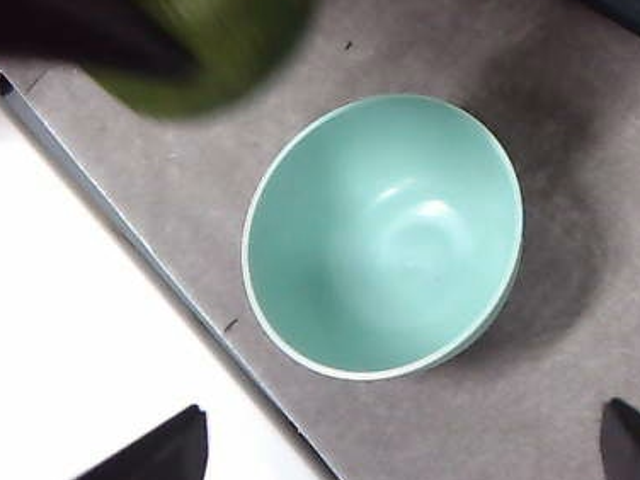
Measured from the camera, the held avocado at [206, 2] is 15.8 cm away.
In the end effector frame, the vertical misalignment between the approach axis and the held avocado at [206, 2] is 6.1 cm up.
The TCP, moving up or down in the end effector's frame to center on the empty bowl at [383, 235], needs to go 5.5 cm down.
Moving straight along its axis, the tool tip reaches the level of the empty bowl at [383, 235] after 23.2 cm.
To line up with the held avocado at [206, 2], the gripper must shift left.
